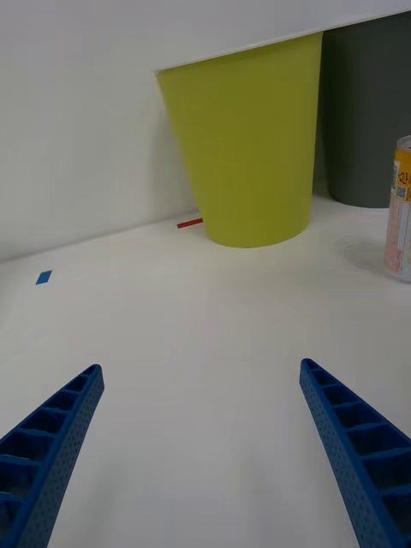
1. What's the depth of pixel (151, 284) in this frame, in meters? Answer in a sentence.
The depth is 0.431 meters.
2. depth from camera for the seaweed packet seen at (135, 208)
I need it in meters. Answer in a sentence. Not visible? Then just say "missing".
missing
3. Estimate depth: pixel (67, 360). I need it in meters. Answer in a sentence.
I'd estimate 0.331 meters.
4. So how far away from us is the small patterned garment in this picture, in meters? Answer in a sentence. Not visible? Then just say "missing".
missing
5. Locate the light green bin and estimate the distance from the camera (meters). Not visible? Then just say "missing".
(248, 146), 0.379 meters
